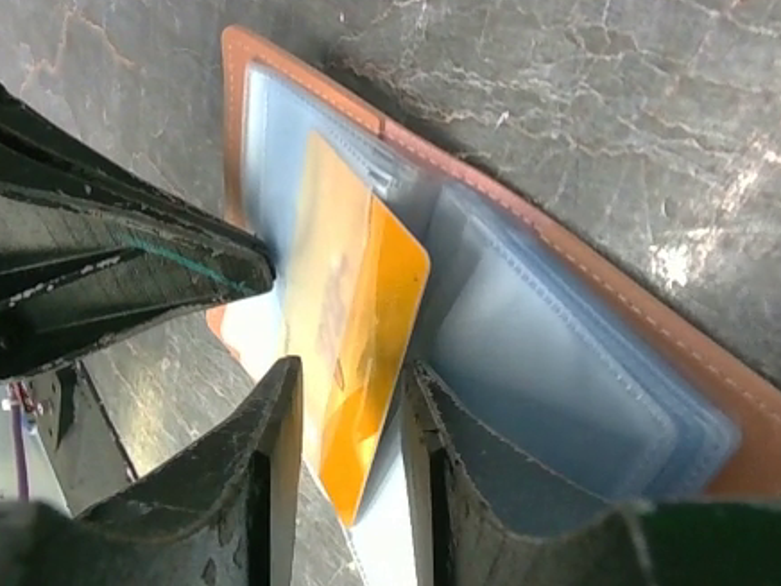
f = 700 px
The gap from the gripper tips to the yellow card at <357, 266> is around 23 millimeters.
